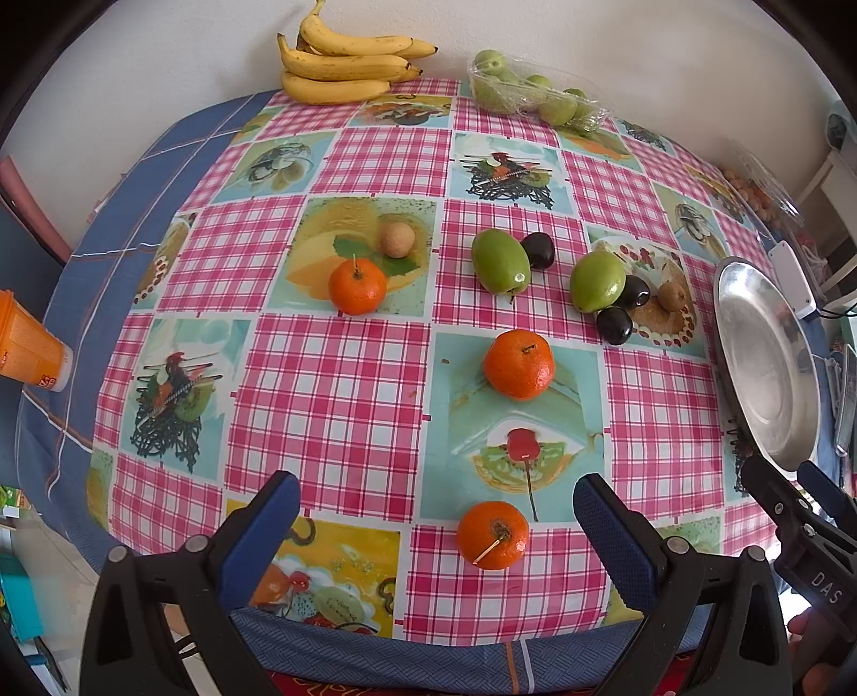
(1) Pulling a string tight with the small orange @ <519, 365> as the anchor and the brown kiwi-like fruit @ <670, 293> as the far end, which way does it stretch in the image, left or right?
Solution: right
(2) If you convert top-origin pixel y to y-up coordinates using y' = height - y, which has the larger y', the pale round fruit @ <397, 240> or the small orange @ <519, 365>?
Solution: the pale round fruit
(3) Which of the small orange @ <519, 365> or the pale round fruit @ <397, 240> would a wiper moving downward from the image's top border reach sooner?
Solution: the pale round fruit
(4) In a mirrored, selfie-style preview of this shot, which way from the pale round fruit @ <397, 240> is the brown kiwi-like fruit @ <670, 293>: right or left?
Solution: left
